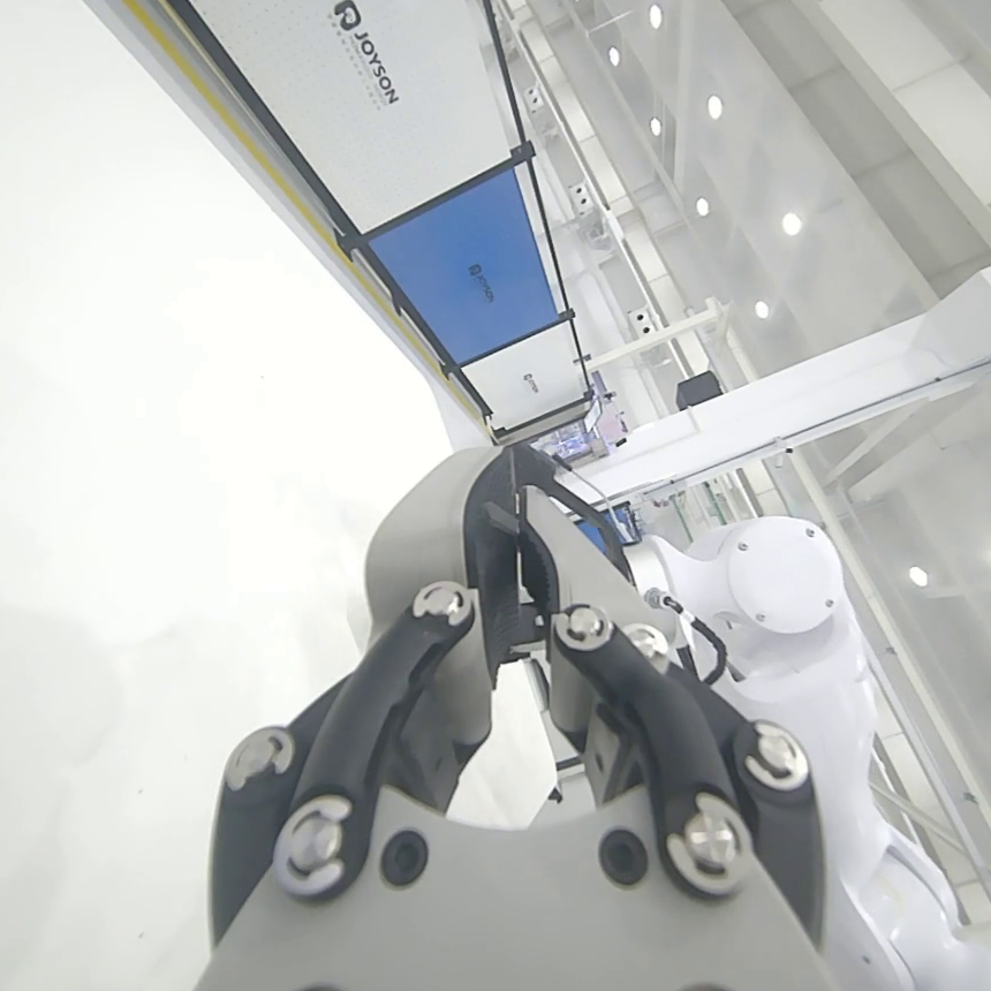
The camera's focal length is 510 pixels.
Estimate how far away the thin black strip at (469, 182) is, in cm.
192.0
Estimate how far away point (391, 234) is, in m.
2.032
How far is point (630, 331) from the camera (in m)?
4.741
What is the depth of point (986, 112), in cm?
274.7
